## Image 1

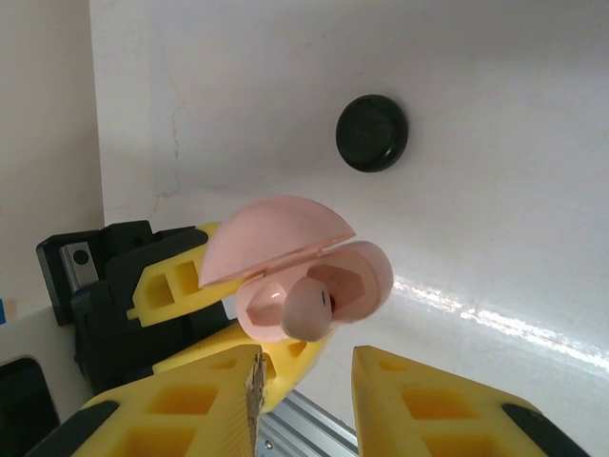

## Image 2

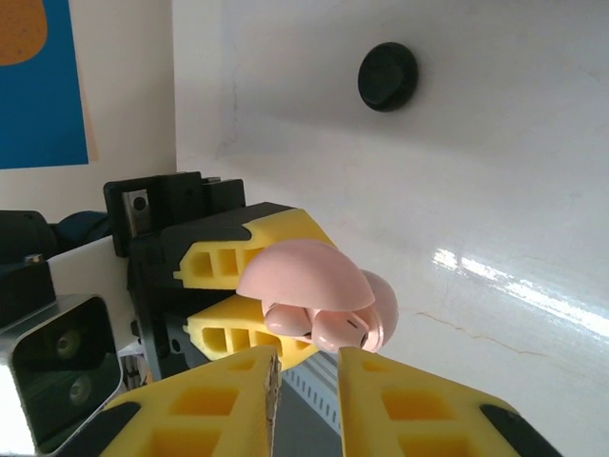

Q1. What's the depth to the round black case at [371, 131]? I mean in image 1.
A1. Around 9 inches.

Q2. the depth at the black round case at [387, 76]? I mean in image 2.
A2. Looks like 11 inches.

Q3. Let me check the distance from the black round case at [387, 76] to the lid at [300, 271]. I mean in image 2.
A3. Close to 8 inches.

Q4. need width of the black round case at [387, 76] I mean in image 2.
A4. The black round case at [387, 76]: about 2 inches.

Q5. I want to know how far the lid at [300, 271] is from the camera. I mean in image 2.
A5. Close to 4 inches.

